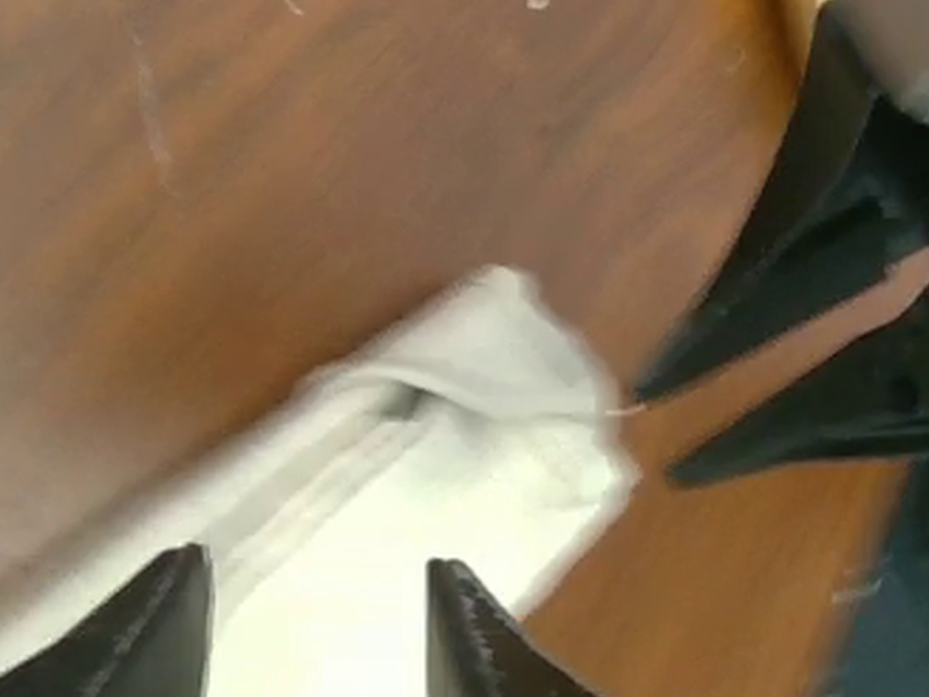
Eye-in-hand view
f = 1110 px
I need the distance between the fingertips and the cloth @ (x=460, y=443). Tell me briefly.
Answer: Roughly 14.3 centimetres.
